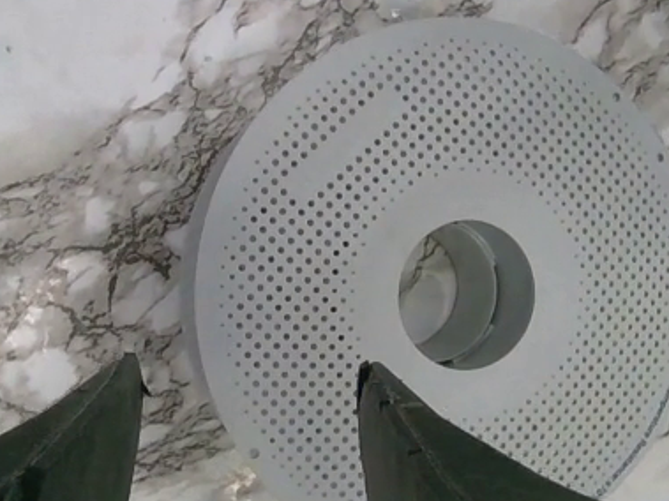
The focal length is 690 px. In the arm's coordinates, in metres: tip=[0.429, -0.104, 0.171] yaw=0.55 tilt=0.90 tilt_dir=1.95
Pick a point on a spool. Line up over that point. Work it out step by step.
Spool: pixel (451, 276)
Spot straight below the gripper: (206, 351)
Error right in the picture ≈ 0.120 m
Error up in the picture ≈ 0.028 m
Picture right, in the arm's axes = (cos(yaw), sin(yaw)) = (cos(0.55), sin(0.55)) = (0.853, 0.523)
Picture up, in the arm's axes = (-sin(yaw), cos(yaw)) = (-0.523, 0.853)
Move = error right × picture right + error up × picture up = 0.120 × (0.853, 0.523) + 0.028 × (-0.523, 0.853) = (0.088, 0.087) m
Goal = tip + move = (0.429, -0.104) + (0.088, 0.087) = (0.517, -0.017) m
Length of the move = √(0.088² + 0.087²) = 0.124 m
Lined up already (within 0.02 m)? 0.124 ≥ 0.02, so no
